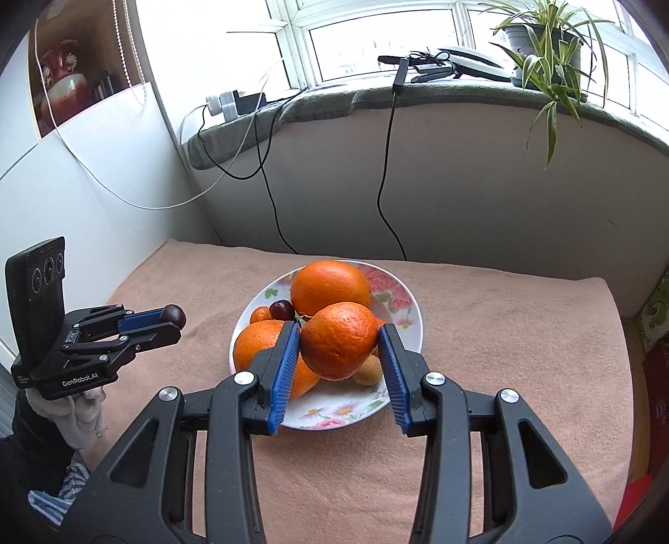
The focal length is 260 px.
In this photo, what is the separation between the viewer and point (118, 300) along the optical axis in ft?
1.276

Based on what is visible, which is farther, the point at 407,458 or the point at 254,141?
the point at 254,141

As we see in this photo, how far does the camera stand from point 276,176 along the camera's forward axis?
45.6cm

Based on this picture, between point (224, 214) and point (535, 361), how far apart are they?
2.200 feet

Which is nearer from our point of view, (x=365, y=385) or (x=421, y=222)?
(x=365, y=385)

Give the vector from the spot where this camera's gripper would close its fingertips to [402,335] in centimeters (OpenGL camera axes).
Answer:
(5.5, -2.4, -7.9)

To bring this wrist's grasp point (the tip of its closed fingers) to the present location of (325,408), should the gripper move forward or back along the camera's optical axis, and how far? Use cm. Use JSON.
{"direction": "forward", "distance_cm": 4.8}

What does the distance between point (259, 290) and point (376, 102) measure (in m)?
0.303

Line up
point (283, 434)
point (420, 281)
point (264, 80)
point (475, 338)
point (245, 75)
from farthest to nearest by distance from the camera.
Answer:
1. point (264, 80)
2. point (245, 75)
3. point (420, 281)
4. point (475, 338)
5. point (283, 434)

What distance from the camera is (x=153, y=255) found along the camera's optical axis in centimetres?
48.8

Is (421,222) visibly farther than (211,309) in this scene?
Yes

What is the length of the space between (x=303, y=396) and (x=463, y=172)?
0.351 m

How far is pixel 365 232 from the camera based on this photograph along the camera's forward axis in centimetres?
46.6

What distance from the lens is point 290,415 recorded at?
17.1 cm

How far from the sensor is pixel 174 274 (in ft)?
1.344

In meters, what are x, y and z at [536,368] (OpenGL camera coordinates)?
(0.178, -0.093, -0.163)

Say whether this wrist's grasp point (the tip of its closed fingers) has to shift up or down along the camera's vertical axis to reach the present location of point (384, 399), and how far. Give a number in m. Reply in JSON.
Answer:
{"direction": "down", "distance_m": 0.060}

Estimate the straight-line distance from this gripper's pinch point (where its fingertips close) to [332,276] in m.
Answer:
0.093

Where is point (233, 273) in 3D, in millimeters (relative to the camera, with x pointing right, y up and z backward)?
(-155, -13, -366)

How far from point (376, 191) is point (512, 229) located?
0.780ft

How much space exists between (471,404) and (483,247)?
1.288 feet

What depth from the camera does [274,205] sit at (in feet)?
1.608

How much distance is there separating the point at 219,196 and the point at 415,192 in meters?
0.448

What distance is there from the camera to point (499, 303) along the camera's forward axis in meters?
0.226

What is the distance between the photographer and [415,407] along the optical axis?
6.9 centimetres

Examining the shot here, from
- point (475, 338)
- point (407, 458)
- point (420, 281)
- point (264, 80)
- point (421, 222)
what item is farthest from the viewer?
point (264, 80)

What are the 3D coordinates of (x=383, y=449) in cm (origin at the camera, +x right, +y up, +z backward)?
(3.6, -14.1, -15.7)
